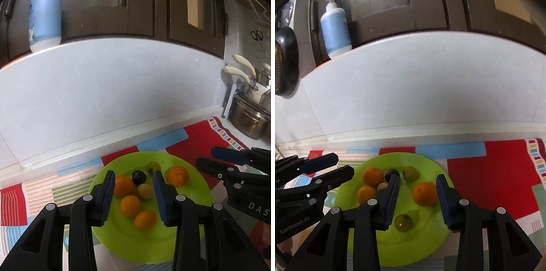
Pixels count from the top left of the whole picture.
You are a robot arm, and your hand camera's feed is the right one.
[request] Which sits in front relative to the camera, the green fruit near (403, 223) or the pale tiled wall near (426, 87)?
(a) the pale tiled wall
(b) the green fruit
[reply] (b)
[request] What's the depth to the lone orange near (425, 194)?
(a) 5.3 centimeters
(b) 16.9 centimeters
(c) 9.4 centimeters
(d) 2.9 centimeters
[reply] (b)
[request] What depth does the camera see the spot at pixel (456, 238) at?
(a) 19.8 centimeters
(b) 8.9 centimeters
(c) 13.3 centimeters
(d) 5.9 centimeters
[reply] (c)
